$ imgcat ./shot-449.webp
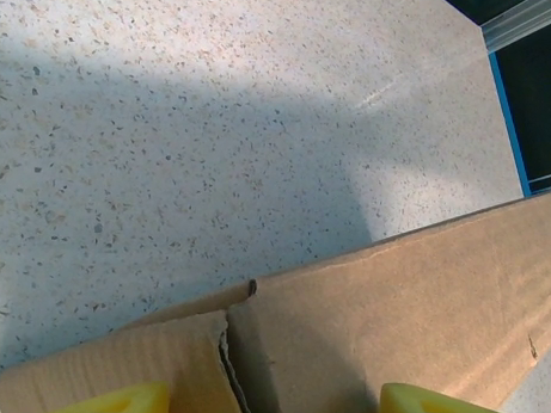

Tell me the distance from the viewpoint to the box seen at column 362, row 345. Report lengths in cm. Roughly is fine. 11
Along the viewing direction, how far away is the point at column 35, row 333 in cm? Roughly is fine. 20
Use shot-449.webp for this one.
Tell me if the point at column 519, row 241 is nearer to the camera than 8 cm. No
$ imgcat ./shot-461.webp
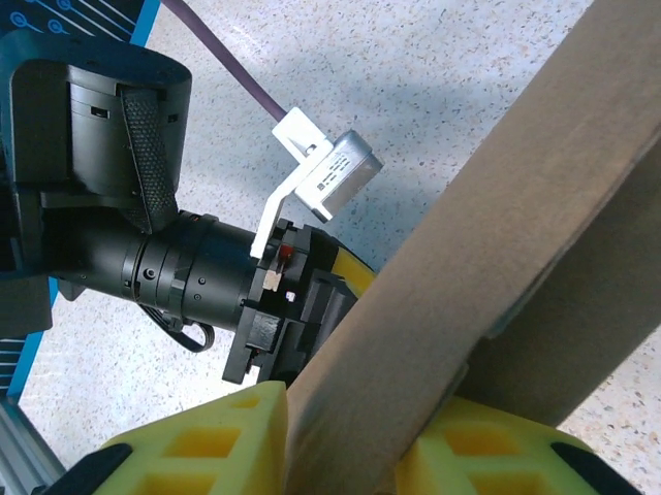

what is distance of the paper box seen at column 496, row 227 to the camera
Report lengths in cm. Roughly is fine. 7
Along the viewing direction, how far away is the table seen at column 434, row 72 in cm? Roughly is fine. 30
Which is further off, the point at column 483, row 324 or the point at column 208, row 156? point at column 208, row 156
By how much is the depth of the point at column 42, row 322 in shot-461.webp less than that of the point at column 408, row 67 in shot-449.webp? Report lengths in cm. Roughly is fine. 35
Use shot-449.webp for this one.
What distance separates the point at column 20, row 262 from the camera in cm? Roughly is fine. 20
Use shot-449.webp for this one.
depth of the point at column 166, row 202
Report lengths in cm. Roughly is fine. 26
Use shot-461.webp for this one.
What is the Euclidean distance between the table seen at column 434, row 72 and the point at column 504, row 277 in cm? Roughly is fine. 29
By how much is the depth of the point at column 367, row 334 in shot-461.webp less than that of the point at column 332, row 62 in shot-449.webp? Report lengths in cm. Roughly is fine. 34
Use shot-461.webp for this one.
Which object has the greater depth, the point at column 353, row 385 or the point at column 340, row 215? point at column 340, row 215
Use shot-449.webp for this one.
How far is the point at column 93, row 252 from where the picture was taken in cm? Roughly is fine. 23
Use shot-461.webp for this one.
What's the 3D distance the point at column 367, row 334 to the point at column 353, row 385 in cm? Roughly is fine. 1
